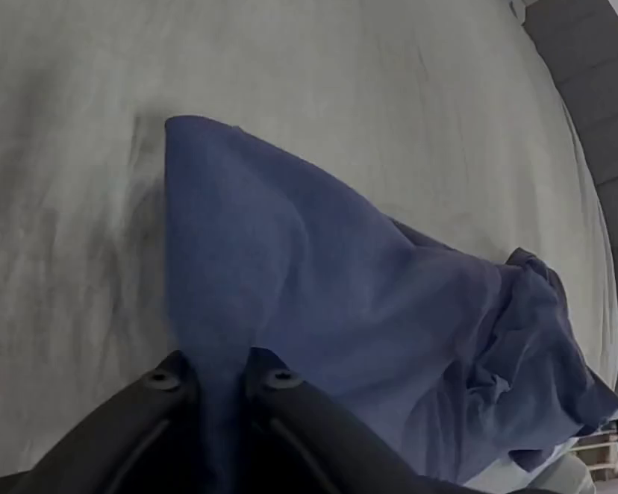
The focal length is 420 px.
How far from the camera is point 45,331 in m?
0.097

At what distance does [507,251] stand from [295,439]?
380mm

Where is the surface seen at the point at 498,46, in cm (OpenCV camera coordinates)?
(34.0, -31.8, 63.5)

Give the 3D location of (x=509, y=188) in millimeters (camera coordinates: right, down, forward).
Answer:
(228, -56, 451)

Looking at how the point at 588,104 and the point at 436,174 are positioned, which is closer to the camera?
the point at 436,174

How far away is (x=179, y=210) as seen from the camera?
0.114m

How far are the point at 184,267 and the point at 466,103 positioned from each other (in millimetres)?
376

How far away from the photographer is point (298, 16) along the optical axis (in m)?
0.210

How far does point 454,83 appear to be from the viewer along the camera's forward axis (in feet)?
1.263

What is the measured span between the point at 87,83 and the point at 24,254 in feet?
0.192

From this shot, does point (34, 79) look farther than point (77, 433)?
Yes

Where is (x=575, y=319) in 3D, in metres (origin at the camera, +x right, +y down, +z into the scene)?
(0.429, 0.131, 0.611)

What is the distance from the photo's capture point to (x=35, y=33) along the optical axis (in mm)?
101

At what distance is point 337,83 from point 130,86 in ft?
0.422

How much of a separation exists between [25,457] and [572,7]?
144.6 cm

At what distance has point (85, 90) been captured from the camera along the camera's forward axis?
0.372ft

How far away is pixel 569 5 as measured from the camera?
0.993 meters

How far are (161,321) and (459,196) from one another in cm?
27.0

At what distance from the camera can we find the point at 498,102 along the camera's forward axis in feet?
1.673

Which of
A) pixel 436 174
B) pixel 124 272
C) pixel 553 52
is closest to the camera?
pixel 124 272

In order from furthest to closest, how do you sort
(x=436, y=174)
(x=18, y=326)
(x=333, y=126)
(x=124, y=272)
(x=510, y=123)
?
1. (x=510, y=123)
2. (x=436, y=174)
3. (x=333, y=126)
4. (x=124, y=272)
5. (x=18, y=326)

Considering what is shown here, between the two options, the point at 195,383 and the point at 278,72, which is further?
the point at 278,72

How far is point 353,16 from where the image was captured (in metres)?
0.258
